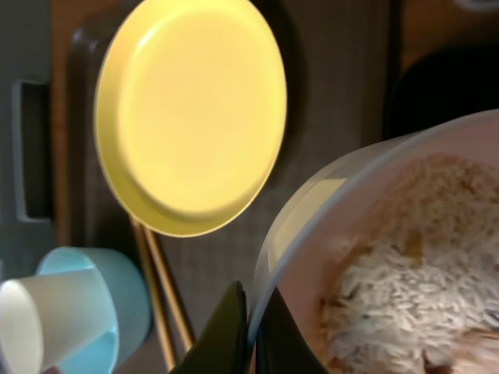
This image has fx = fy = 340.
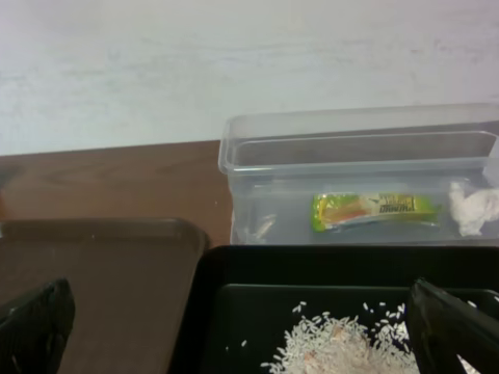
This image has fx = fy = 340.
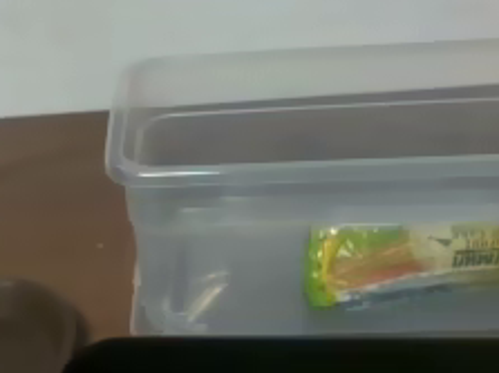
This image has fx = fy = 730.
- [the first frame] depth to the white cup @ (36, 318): 0.241 meters.
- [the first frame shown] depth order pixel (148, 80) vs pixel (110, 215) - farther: Pixel (110, 215).
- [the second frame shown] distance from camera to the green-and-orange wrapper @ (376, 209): 0.351 meters.
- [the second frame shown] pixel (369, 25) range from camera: 0.528 meters.
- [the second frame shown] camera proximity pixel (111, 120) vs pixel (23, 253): Pixel (23, 253).
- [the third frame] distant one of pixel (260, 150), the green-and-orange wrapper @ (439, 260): Pixel (260, 150).
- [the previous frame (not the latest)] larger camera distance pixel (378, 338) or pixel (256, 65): Pixel (256, 65).
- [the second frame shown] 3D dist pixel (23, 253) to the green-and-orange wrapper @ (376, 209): 0.392 meters.
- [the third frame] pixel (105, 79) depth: 0.601 meters.
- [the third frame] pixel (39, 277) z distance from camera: 0.405 meters.
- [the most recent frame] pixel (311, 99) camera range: 0.410 meters.
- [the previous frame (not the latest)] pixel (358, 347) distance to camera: 0.252 meters.
